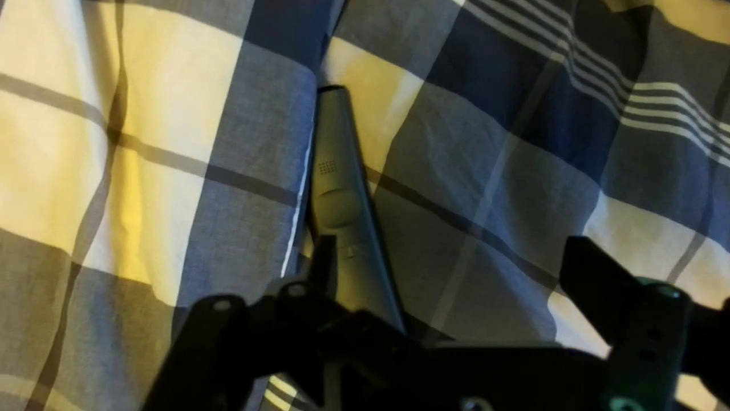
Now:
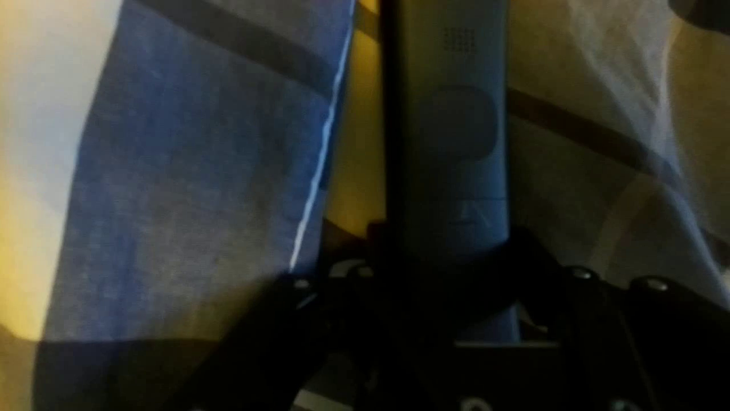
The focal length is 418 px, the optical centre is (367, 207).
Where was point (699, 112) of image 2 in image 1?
[520, 195]
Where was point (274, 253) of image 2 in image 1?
[266, 275]
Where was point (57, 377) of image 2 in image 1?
[181, 321]
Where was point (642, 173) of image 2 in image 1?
[471, 233]
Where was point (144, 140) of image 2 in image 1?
[212, 231]
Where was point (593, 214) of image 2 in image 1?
[446, 256]
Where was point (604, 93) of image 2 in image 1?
[449, 190]
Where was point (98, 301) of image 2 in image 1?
[195, 293]
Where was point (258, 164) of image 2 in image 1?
[258, 237]
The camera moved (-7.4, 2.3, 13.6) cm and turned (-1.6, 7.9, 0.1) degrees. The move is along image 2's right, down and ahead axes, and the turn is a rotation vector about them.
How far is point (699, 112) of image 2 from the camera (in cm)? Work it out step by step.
Same point in image 1: (520, 195)
Lens distortion: small
With the camera's turn undone = (520, 195) rotated by (1.6, -7.9, -0.1) degrees = (458, 184)
Disparity in x = 458 - 699 = -241 px
Pixels from centre = 458 - 367 = 91 px
Depth = (focal length * move right - pixels from centre * move ahead) / disparity = (418 * (-7.4) - 91 * 13.6) / (-241) = (-3093.2 - 1237.6) / (-241) = -4330.8 / (-241) = 18.0 cm
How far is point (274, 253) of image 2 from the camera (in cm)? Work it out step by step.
Same point in image 1: (266, 275)
Lens distortion: small
With the camera's turn undone = (266, 275) rotated by (1.6, -7.9, -0.1) degrees = (203, 266)
Disparity in x = 203 - 274 = -71 px
Pixels from centre = 203 - 367 = -164 px
Depth = (focal length * move right - pixels from centre * move ahead) / disparity = (418 * (-7.4) - (-164) * 13.6) / (-71) = (-3093.2 - (-2230.4)) / (-71) = -862.8 / (-71) = 12.2 cm
